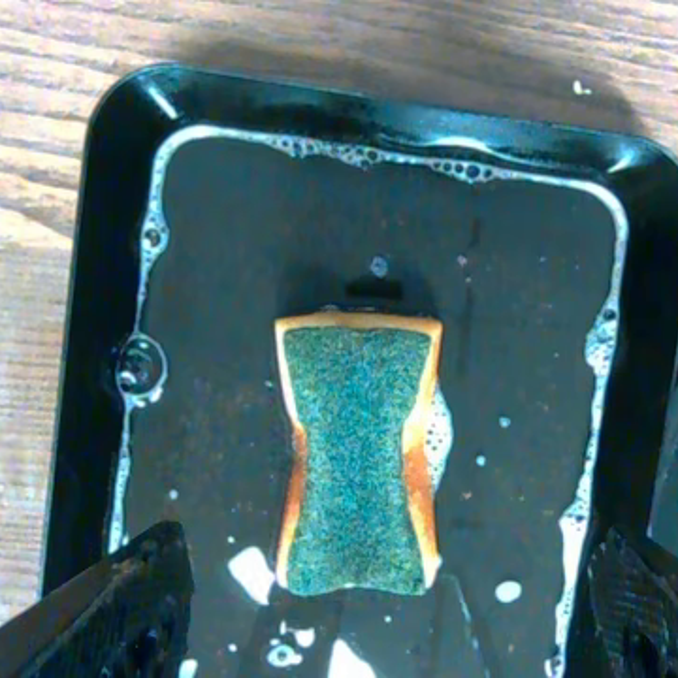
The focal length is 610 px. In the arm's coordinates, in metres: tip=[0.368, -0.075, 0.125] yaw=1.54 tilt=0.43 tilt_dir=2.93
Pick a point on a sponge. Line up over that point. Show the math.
Sponge: at (358, 452)
Spot straight below the gripper: (366, 438)
Error right in the picture ~ -0.003 m
Error up in the picture ~ -0.005 m
Picture right, in the arm's axes = (cos(yaw), sin(yaw)) = (cos(1.54), sin(1.54)) = (0.031, 1.000)
Picture up, in the arm's axes = (-sin(yaw), cos(yaw)) = (-1.000, 0.031)
Move = error right * picture right + error up * picture up = -0.003 * (0.031, 1.000) + (-0.005) * (-1.000, 0.031) = (0.005, -0.003) m
New position = tip + move = (0.368, -0.075) + (0.005, -0.003) = (0.373, -0.078) m
Length of the move = sqrt(0.005**2 + (-0.003)**2) = 0.006 m
Lined up before the move (within 0.02 m)? 0.006 < 0.02, so yes
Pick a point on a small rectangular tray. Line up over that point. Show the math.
Small rectangular tray: at (110, 283)
Spot straight below the gripper: (366, 438)
Error right in the picture ~ -0.083 m
Error up in the picture ~ 0.048 m
Picture right, in the arm's axes = (cos(yaw), sin(yaw)) = (cos(1.54), sin(1.54)) = (0.031, 1.000)
Picture up, in the arm's axes = (-sin(yaw), cos(yaw)) = (-1.000, 0.031)
Move = error right * picture right + error up * picture up = -0.083 * (0.031, 1.000) + 0.048 * (-1.000, 0.031) = (-0.051, -0.082) m
New position = tip + move = (0.368, -0.075) + (-0.051, -0.082) = (0.317, -0.157) m
Length of the move = sqrt((-0.051)**2 + (-0.082)**2) = 0.097 m
Lined up before the move (within 0.02 m)? 0.097 >= 0.02, so no
